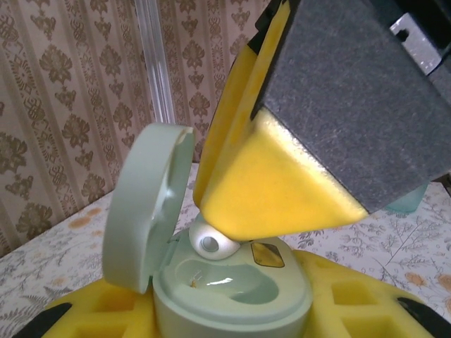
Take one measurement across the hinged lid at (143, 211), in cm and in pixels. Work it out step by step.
True span ~ 3.6 cm
Edge pixels: (124, 286), (167, 124)
Span in the image = sqrt((167 - 124)**2 + (286 - 124)**2) = 168 px
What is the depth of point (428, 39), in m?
0.06
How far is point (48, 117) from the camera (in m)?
0.53
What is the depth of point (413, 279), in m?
0.34
